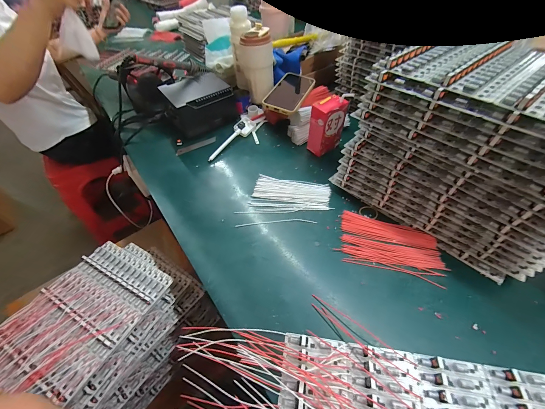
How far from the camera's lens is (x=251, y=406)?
0.258 m

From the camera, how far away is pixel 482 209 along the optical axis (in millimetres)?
313

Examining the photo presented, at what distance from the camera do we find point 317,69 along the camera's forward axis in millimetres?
670

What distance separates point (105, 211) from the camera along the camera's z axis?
1.112 meters

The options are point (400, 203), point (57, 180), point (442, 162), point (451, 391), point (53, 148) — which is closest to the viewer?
point (451, 391)

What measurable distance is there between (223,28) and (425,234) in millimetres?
751

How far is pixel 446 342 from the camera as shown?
0.289 m

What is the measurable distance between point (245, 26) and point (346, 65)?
256 millimetres

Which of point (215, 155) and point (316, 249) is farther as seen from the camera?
point (215, 155)

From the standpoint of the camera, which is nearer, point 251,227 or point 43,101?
point 251,227

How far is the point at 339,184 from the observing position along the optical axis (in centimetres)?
44.6

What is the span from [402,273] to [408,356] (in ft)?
0.349

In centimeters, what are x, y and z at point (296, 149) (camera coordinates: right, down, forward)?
(5.3, -12.4, 53.4)

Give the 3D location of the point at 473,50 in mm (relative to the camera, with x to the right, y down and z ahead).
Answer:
(288, -220, 340)

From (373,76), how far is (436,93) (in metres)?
0.082

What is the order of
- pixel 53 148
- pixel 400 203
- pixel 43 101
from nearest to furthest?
pixel 400 203 → pixel 43 101 → pixel 53 148

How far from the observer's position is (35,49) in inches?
19.30

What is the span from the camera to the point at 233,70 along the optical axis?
25.44 inches

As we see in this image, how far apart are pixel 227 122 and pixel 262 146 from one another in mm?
115

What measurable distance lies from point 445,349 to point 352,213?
0.215 m

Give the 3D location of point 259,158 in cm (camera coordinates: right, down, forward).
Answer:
(-2.7, -10.0, 51.3)

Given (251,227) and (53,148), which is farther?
(53,148)

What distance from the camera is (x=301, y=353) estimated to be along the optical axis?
279 mm
